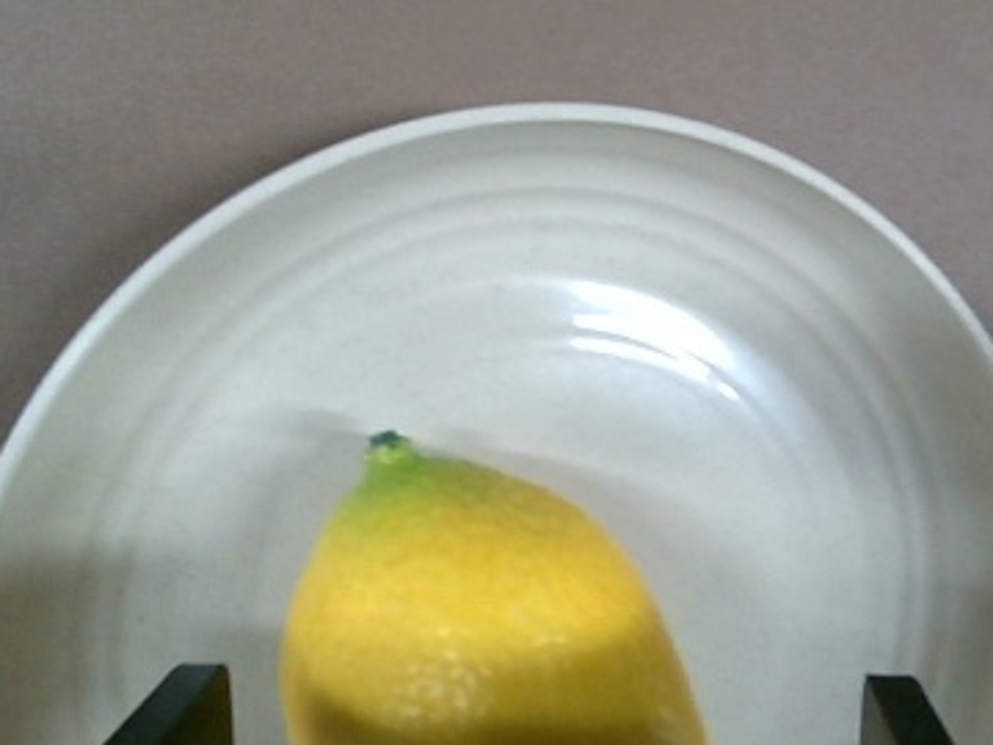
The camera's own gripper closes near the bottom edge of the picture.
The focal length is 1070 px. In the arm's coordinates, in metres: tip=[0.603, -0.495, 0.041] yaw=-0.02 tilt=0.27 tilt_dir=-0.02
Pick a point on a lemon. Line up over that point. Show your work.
Lemon: pixel (495, 735)
Where the gripper would land: (548, 725)
Error right in the image ~ -0.011 m
Error up in the image ~ 0.009 m
Image right, in the arm's axes = (cos(yaw), sin(yaw)) = (cos(-0.02), sin(-0.02)) = (1.000, -0.020)
Image up, in the arm's axes = (-sin(yaw), cos(yaw)) = (0.020, 1.000)
Move = error right * image right + error up * image up = -0.011 * (1.000, -0.020) + 0.009 * (0.020, 1.000) = (-0.011, 0.009) m
Goal = tip + move = (0.603, -0.495) + (-0.011, 0.009) = (0.592, -0.486) m
Length of the move = sqrt((-0.011)**2 + 0.009**2) = 0.014 m
Lined up already (within 0.02 m)? 0.014 < 0.02, so yes
